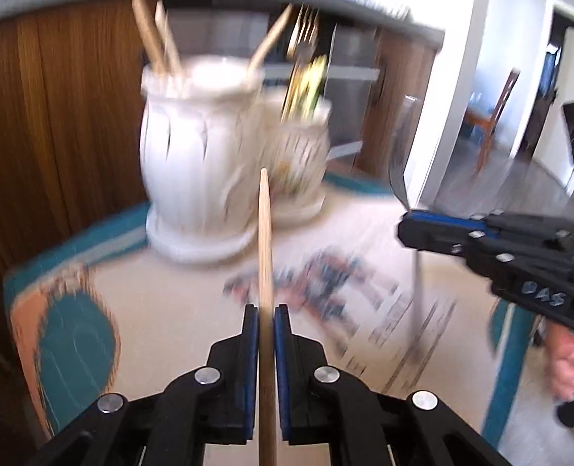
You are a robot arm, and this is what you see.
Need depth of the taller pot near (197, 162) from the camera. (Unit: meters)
0.186 m
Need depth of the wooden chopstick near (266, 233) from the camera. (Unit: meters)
0.157 m
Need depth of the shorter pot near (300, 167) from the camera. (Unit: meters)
0.258 m
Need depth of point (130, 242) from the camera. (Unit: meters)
0.258 m
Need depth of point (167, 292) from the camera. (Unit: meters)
0.225 m
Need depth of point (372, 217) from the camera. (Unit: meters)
0.348 m
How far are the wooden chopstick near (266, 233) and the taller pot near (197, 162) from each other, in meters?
0.070 m
